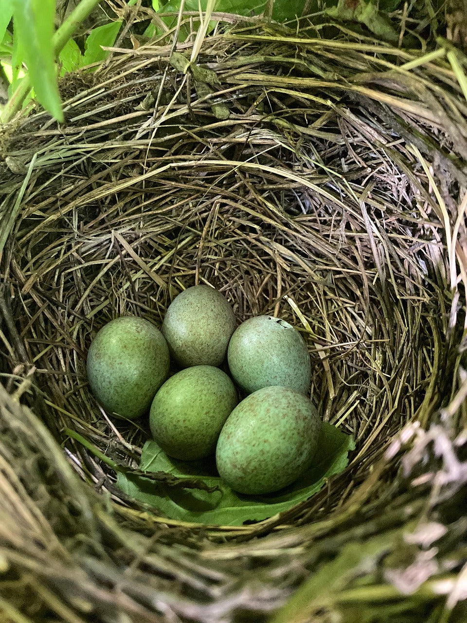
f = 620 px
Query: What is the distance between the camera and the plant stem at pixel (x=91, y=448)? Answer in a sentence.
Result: Its depth is about 14.7 centimetres.
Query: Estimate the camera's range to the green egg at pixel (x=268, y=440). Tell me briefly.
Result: Looks like 14.2 centimetres.
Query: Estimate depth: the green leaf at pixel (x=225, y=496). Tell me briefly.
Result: Around 15.3 centimetres.
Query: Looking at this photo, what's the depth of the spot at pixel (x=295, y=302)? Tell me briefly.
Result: Maybe 18.7 centimetres.
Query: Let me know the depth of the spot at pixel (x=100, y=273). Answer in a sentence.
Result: That's 17.9 centimetres.
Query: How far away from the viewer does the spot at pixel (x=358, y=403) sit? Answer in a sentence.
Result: It's roughly 16.6 centimetres from the lens.
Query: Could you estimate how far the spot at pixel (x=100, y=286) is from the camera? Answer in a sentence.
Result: It's 18.0 centimetres away.
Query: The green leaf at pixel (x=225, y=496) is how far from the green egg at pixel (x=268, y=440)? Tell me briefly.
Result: Approximately 2.2 centimetres.
